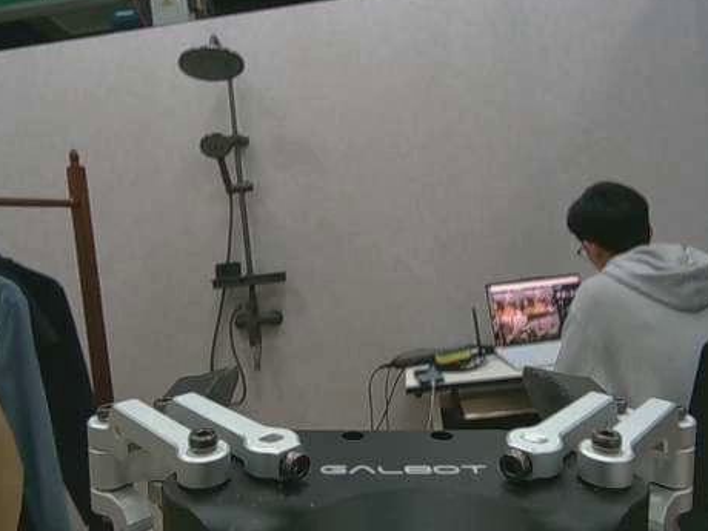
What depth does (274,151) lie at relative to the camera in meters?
2.396

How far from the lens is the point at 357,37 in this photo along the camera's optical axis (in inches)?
92.61

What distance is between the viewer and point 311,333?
2405 millimetres

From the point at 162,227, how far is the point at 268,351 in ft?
2.173

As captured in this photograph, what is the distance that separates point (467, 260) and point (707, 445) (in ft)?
4.229

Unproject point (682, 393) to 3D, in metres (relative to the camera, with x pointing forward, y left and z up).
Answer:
(1.294, -0.700, -0.272)

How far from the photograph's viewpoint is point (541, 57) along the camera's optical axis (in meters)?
2.290

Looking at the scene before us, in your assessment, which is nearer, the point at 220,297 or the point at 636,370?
the point at 636,370

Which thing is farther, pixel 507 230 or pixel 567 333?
pixel 507 230

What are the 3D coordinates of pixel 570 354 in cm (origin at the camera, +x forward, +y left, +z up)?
(142.7, -50.8, -20.9)

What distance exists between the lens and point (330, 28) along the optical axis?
7.746ft

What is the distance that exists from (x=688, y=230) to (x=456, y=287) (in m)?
0.895

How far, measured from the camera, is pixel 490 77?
2.310 meters

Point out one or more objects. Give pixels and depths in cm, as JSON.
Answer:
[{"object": "garment", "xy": [63, 343], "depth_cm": 129.8}, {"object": "clothes rack", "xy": [86, 283], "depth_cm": 166.4}]

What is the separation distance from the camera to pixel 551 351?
79.07 inches

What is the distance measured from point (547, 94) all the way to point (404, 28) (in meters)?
0.611

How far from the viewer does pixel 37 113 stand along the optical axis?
97.89 inches
